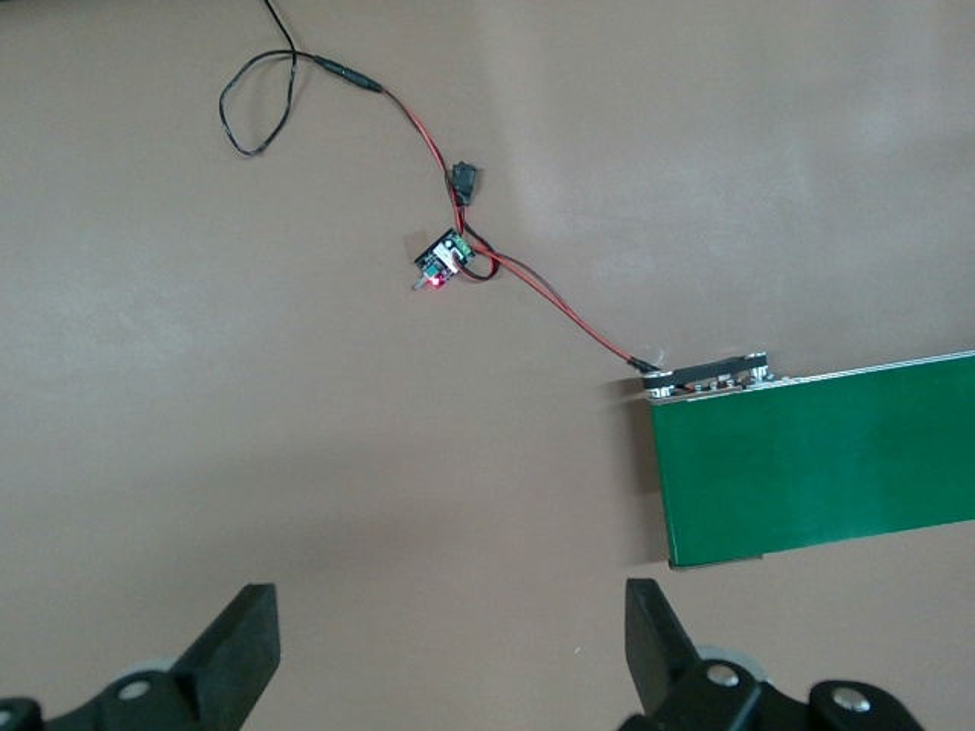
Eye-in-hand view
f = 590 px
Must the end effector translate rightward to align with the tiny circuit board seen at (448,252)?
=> No
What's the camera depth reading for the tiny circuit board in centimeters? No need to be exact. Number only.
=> 56
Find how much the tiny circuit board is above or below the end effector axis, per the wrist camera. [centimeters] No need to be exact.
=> up by 14
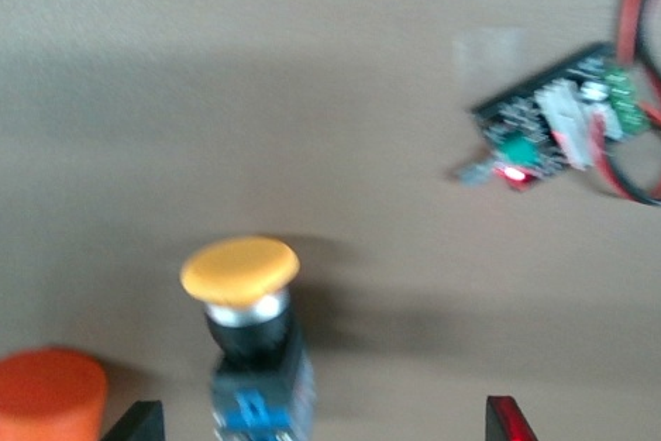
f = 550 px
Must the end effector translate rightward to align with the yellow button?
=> No
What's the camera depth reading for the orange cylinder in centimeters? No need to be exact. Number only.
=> 20
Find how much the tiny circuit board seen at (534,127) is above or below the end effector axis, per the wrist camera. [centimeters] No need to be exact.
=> up by 9
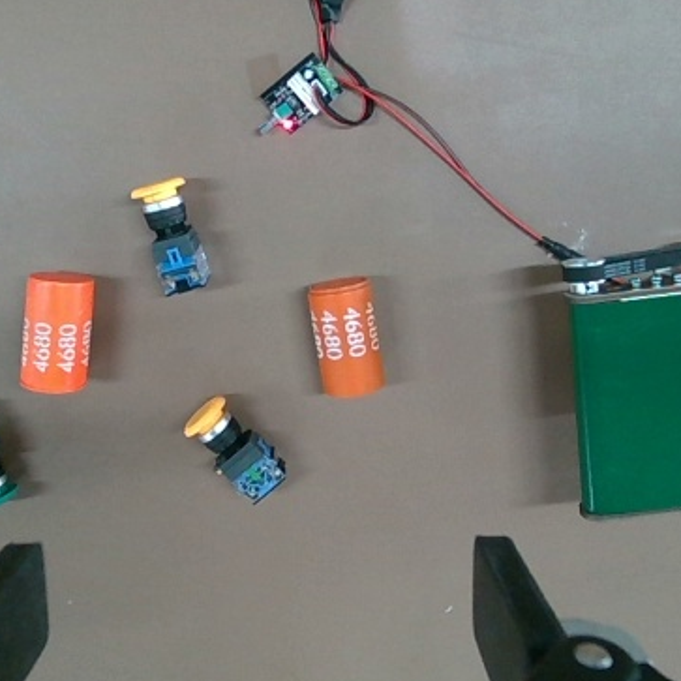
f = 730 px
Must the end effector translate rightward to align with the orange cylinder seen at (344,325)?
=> Yes
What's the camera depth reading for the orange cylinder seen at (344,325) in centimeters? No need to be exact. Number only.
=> 50
